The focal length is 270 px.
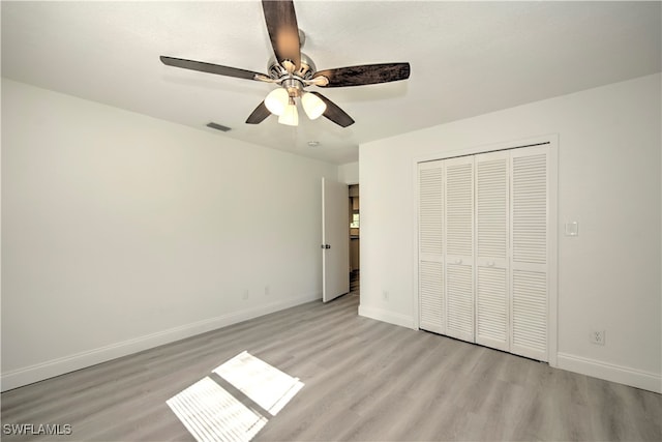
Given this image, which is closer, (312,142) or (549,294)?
(549,294)

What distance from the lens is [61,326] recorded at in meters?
2.40

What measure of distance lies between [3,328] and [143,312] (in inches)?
37.4

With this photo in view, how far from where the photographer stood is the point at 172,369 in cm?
248

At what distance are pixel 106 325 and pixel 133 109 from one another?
84.6 inches

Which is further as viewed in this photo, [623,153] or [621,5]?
[623,153]

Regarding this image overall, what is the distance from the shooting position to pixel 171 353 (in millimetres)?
2785

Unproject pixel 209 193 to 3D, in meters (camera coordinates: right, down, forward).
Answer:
(-1.54, -0.35, 3.43)

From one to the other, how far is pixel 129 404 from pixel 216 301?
4.95 ft

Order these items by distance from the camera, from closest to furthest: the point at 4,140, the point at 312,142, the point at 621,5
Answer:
the point at 621,5
the point at 4,140
the point at 312,142

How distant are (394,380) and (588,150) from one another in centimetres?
259

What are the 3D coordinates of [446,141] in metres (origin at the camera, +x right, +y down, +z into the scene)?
(1.34, -0.93, 3.16)

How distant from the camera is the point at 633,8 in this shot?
146 cm

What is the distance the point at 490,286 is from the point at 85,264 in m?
4.00

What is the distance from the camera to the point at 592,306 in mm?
2344

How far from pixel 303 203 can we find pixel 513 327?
328 cm

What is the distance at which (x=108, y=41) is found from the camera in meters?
1.71

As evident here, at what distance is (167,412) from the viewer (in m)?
1.90

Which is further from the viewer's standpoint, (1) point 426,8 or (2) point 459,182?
(2) point 459,182

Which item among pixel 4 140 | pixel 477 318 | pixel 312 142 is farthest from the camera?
pixel 312 142

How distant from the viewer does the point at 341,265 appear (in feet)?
16.1

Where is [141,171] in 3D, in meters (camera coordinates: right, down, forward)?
(-2.01, -0.53, 2.87)

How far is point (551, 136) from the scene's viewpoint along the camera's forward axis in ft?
8.25
